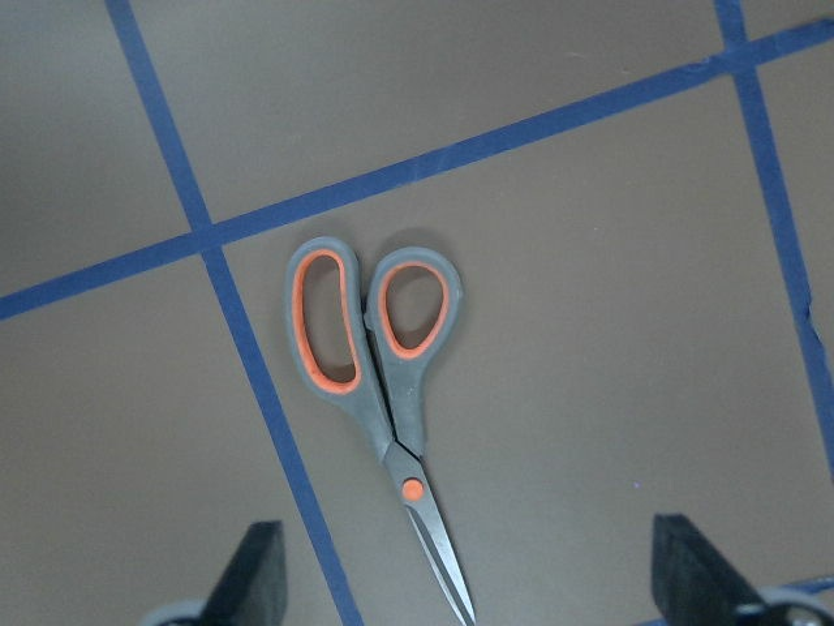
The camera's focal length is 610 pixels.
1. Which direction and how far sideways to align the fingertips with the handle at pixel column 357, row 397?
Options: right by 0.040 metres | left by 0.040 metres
left by 0.040 metres
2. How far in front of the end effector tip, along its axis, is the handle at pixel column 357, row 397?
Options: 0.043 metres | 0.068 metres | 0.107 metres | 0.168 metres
0.107 metres
